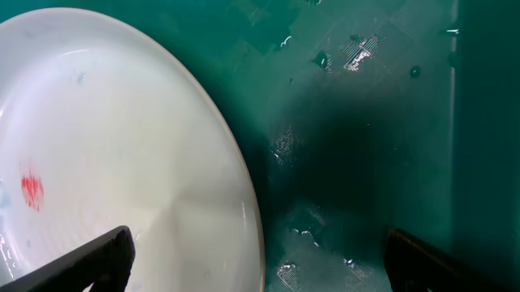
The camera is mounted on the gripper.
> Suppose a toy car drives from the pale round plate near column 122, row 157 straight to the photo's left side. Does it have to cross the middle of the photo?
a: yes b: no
b
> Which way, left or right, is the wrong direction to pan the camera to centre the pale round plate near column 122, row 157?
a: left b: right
b
